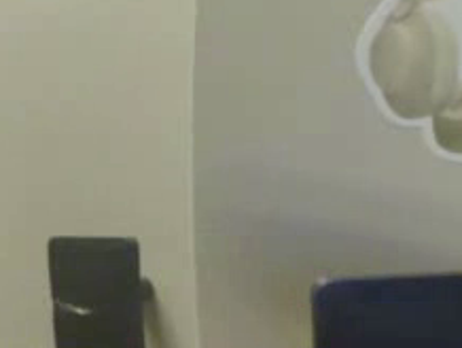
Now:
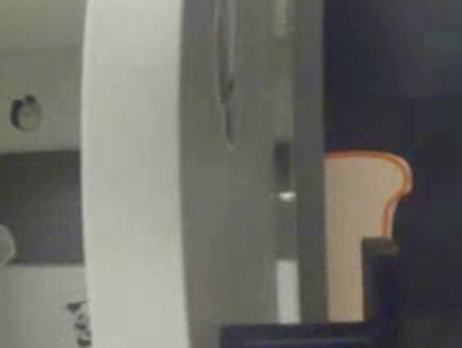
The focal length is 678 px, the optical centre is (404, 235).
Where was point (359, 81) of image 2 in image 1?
out of view
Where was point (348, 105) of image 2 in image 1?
out of view
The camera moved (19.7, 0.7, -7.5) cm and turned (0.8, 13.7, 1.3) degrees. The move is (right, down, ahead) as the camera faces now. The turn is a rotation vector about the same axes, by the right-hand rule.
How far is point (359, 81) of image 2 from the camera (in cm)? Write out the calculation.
Match in image 1: out of view, so can't triangulate
Depth by eye ≈ 66.9 cm
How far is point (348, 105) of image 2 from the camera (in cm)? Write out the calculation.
Match in image 1: out of view, so can't triangulate
Depth by eye ≈ 67.1 cm
